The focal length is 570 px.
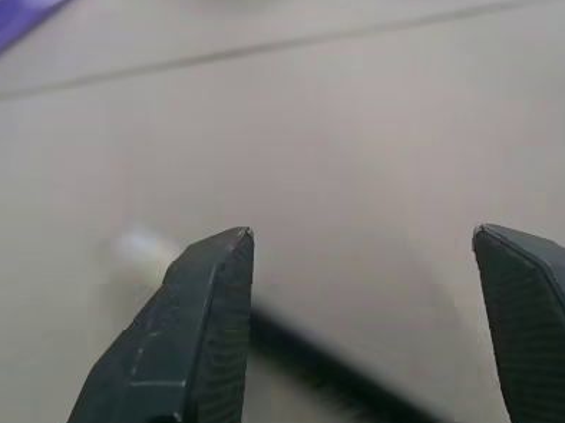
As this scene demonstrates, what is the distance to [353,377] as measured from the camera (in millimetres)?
128

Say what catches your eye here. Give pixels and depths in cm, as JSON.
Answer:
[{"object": "pen", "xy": [346, 386], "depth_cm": 12.6}]

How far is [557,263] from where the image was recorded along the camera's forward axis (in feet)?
0.246

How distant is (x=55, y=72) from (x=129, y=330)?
0.516 ft

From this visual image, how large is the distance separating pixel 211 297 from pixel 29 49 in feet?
0.565

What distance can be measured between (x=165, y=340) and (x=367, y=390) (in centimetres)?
7.1

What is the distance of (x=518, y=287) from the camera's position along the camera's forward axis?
81 mm

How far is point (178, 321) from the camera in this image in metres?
0.070

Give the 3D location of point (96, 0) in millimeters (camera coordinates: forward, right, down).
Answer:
(226, -72, -83)

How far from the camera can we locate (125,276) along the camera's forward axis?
5.73 inches

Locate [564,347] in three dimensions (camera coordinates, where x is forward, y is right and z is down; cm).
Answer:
(6.5, 3.4, 1.6)

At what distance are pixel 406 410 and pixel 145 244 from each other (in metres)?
0.078

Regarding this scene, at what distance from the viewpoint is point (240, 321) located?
0.279 ft

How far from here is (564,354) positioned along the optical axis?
0.065 metres

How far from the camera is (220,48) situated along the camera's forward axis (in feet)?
0.697
